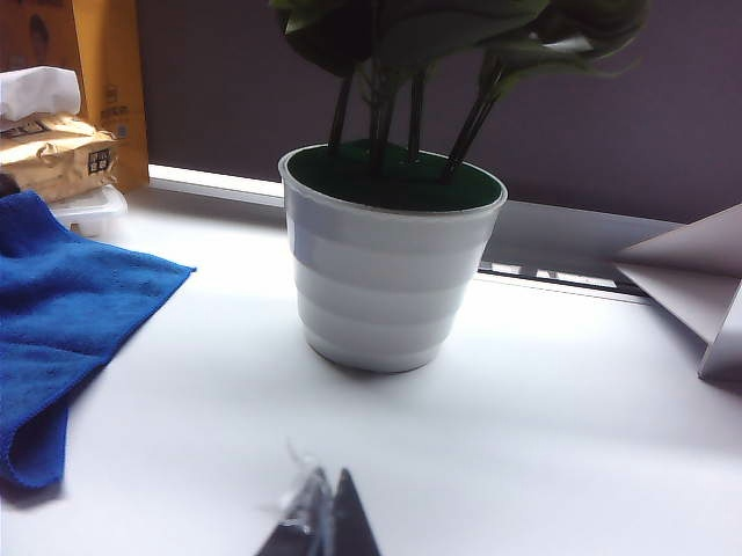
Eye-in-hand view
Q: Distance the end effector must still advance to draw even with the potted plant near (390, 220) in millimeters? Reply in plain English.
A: Close to 224 mm.
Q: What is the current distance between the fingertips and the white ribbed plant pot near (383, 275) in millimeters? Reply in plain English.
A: roughly 243 mm
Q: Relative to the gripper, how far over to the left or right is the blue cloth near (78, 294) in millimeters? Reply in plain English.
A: About 239 mm left, I think.
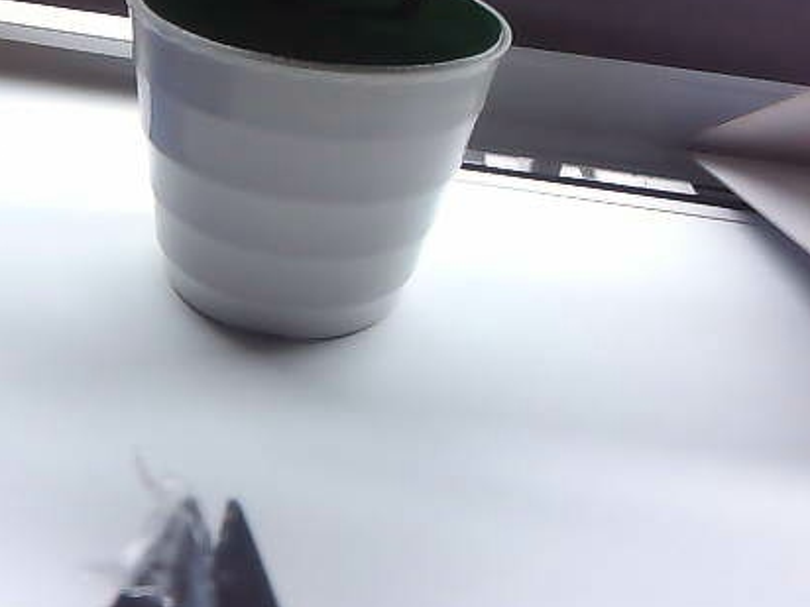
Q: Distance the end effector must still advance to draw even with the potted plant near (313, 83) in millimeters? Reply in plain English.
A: Close to 224 mm.
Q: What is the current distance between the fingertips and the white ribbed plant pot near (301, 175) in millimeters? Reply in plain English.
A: roughly 244 mm
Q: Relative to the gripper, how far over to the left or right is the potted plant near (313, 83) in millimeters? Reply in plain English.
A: About 14 mm right, I think.
